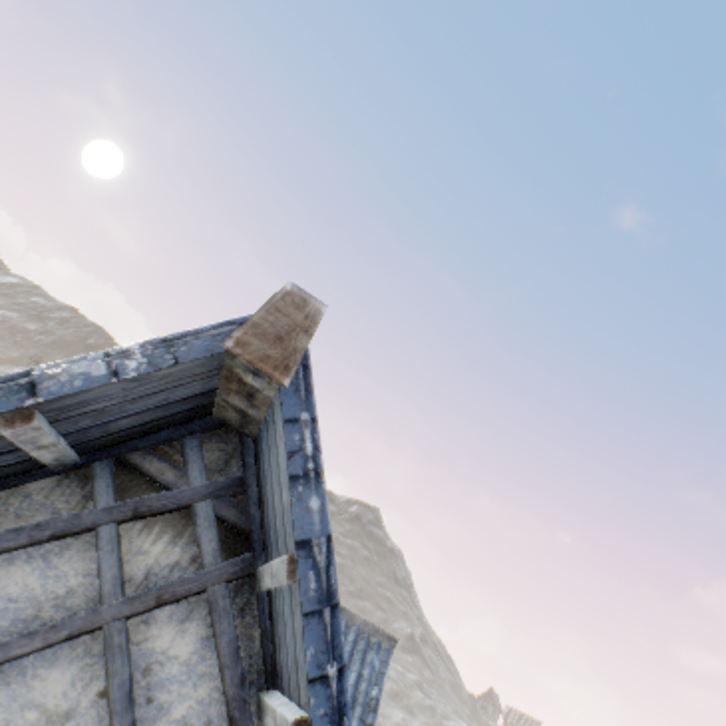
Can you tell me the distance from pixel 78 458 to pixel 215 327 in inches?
36.3

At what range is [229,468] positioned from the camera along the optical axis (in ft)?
9.35

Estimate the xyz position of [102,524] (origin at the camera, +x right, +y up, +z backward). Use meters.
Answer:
(-0.97, -0.62, -2.64)

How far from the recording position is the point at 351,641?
9041 millimetres

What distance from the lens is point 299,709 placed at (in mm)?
2042

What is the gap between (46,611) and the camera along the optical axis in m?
2.54

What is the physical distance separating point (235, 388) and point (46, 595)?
104 centimetres

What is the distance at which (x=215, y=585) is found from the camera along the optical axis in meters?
2.66

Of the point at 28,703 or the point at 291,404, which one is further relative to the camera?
the point at 28,703

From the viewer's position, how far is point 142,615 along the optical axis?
2.60 meters

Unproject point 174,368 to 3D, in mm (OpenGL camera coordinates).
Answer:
(-573, -17, -2098)

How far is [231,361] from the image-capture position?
7.12ft

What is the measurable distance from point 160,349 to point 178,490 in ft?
2.88

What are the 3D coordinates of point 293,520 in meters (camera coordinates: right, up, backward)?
(-0.20, -0.48, -2.02)

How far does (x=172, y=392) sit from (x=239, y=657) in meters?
1.08

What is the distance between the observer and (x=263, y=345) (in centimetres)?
213

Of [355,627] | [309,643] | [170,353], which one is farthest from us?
[355,627]

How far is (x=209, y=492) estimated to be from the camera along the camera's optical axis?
9.07 ft

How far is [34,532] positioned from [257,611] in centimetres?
88

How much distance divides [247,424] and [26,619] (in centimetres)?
101

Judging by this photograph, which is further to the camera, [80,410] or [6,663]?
[6,663]

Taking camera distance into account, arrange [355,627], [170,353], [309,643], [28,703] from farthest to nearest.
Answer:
[355,627], [28,703], [170,353], [309,643]

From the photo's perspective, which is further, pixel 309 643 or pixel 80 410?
pixel 80 410
